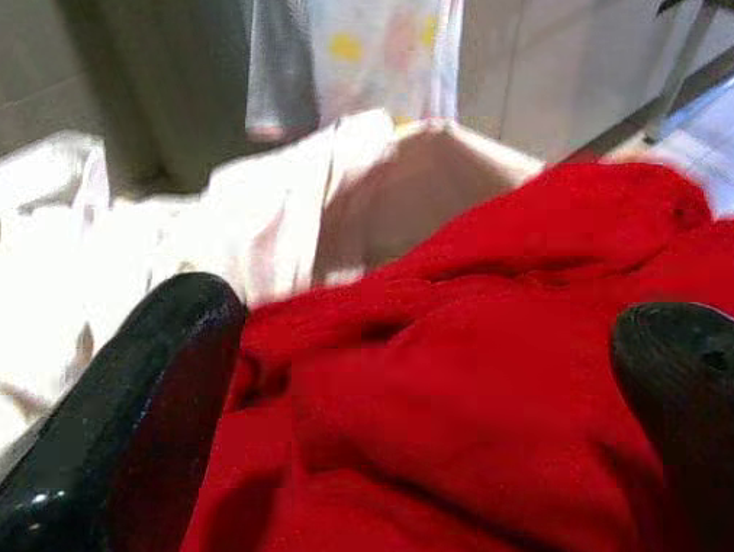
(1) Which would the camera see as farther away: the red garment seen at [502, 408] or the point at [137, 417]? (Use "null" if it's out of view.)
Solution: The red garment seen at [502, 408]
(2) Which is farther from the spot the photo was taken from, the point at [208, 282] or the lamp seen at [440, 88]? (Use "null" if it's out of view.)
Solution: null
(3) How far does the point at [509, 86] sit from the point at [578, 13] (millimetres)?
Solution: ~121 mm
